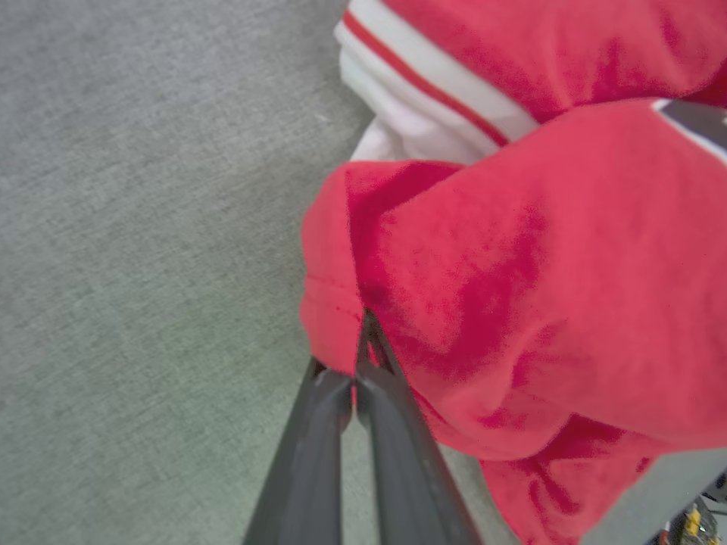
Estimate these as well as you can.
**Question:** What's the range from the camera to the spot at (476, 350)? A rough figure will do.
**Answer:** 10 centimetres

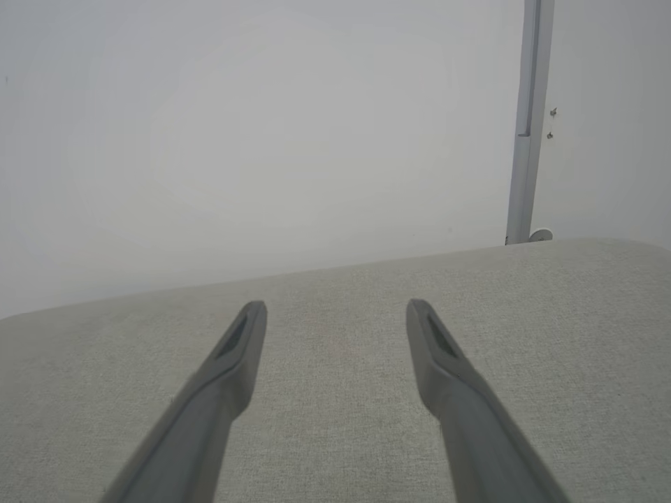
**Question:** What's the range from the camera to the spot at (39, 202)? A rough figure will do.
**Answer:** 61 centimetres

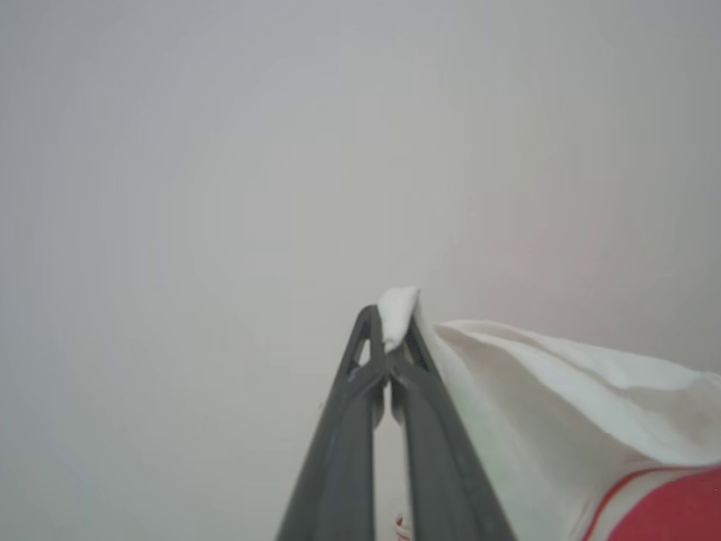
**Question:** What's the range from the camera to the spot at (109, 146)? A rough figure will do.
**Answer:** 38 centimetres

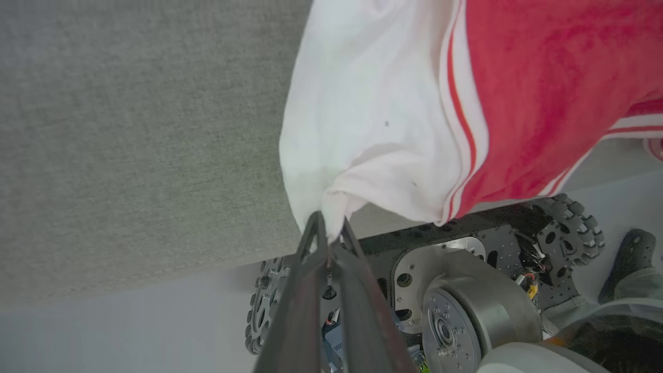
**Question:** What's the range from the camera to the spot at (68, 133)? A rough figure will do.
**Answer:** 12 centimetres

